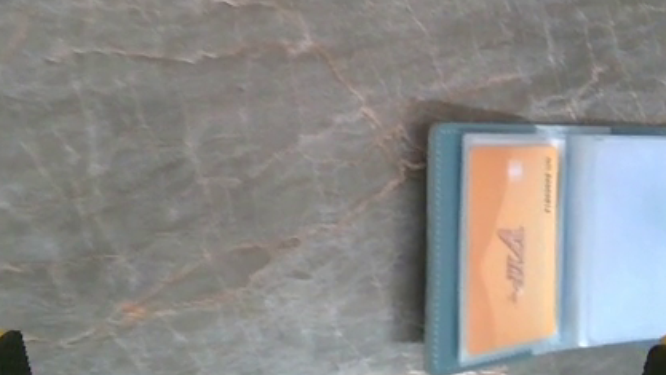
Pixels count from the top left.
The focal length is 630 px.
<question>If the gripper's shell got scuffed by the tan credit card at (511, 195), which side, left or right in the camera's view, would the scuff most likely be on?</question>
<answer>right</answer>
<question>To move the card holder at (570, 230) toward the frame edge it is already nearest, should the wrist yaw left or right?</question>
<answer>left</answer>
